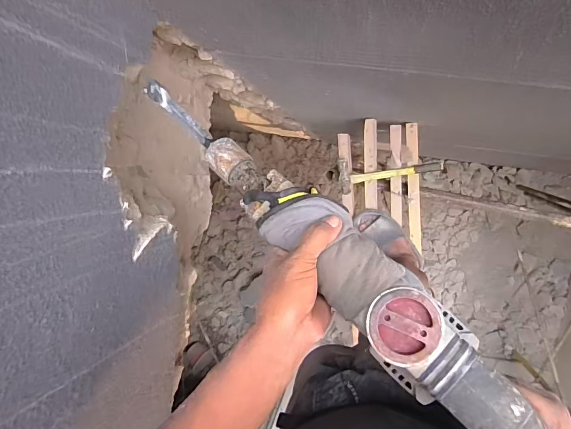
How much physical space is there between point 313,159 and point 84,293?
250.5 cm

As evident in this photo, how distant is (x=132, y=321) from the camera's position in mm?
611

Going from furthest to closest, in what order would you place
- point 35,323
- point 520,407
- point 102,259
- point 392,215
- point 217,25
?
point 392,215 → point 217,25 → point 102,259 → point 35,323 → point 520,407

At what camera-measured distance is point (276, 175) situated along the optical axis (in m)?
0.407

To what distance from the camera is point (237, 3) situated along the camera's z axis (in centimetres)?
48.6

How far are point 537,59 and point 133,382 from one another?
0.781 m

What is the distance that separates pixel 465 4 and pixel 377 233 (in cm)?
92.4

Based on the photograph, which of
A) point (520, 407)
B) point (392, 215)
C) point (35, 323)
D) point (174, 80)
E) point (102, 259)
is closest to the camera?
point (520, 407)

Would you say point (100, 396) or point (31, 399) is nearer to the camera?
point (31, 399)

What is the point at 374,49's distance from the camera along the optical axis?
1.859 feet

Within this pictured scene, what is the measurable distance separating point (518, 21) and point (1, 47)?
51.1 cm

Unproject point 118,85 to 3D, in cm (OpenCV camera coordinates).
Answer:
(-20.5, -16.3, 50.3)

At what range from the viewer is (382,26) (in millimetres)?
470

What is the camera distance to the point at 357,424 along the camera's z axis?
0.396 m

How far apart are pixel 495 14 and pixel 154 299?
0.640 m

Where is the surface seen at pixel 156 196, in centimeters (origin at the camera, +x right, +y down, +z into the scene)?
(-25.7, -3.7, 80.9)

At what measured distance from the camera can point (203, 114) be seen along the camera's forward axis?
103.2cm

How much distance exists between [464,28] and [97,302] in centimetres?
58.4

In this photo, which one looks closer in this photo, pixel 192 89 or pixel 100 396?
pixel 100 396

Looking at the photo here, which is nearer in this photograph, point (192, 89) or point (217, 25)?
point (217, 25)

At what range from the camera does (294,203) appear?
0.385 meters

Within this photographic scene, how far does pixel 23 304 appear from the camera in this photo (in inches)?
16.45

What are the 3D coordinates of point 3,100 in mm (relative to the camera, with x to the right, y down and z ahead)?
(-246, -102, 367)
